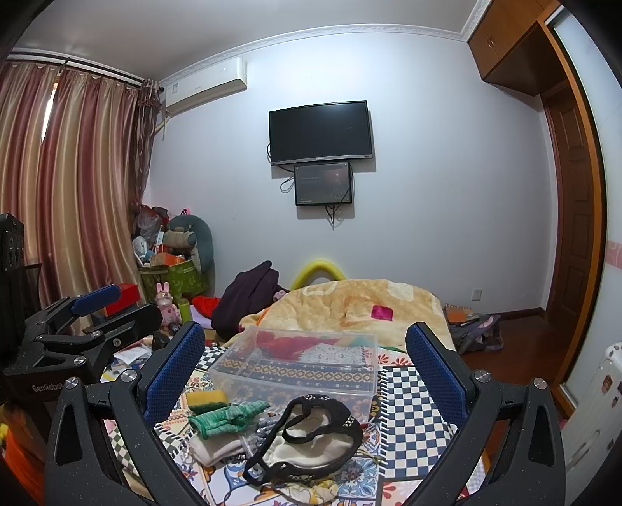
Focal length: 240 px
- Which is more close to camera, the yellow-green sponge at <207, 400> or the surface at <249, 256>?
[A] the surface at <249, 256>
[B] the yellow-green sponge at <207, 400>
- B
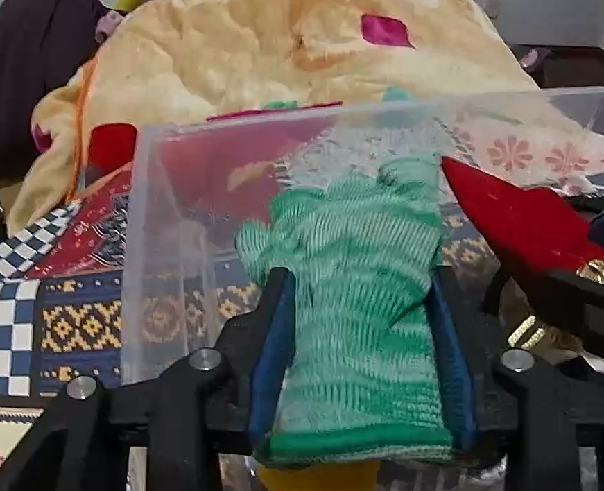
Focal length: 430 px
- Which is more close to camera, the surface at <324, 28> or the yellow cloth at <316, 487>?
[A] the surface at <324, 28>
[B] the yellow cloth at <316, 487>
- B
